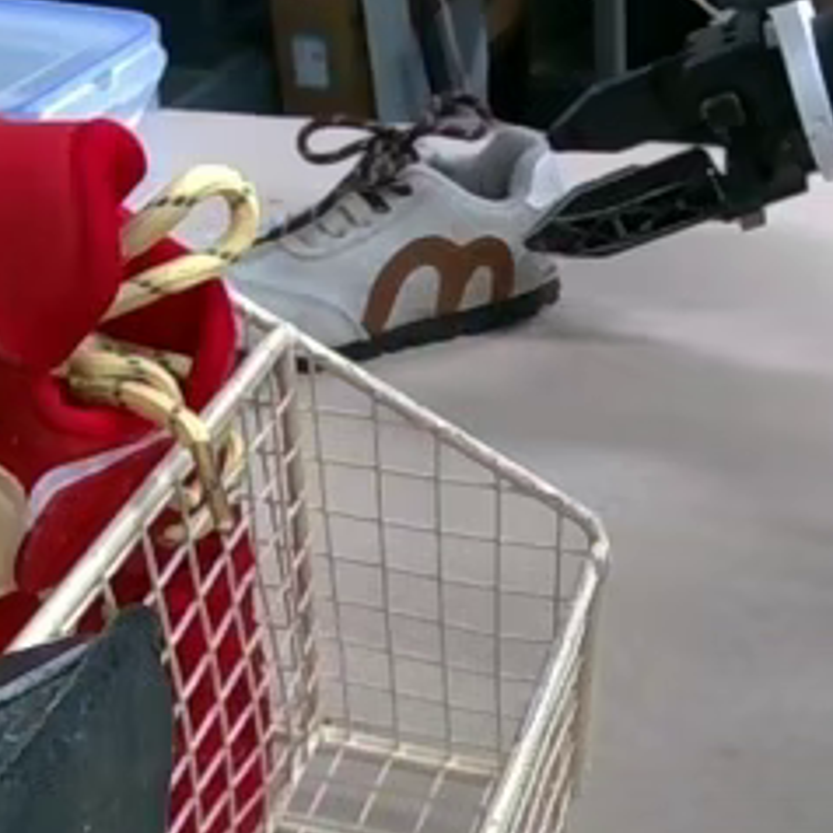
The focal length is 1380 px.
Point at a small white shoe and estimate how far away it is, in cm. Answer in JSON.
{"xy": [414, 257], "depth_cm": 49.9}
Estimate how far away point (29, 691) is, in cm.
8.0
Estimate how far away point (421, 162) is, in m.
0.495
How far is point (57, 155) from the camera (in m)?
0.195
